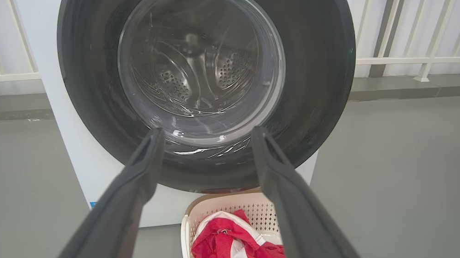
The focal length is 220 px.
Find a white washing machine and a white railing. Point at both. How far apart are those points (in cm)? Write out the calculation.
White washing machine: at (190, 30), depth ≈ 44.4 cm
White railing: at (2, 76), depth ≈ 129.4 cm
Gap across the image ≈ 120.9 cm
Depth gap = 129.4 - 44.4 = 85.0 cm
Total distance = √(gap across the image² + depth gap²) = √(120.9² + 85.0²) = 147.8 cm
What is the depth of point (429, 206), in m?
0.708
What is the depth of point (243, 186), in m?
0.482
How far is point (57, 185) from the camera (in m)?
0.846
